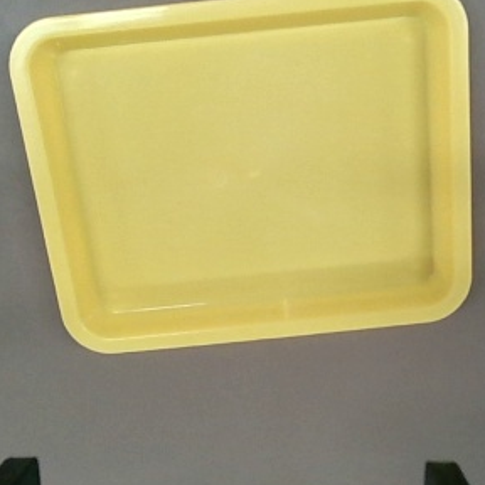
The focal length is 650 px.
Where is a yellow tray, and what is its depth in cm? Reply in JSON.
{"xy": [251, 162], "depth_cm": 52.0}
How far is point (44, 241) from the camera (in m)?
0.54
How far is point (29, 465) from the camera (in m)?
0.15
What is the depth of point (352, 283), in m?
0.55
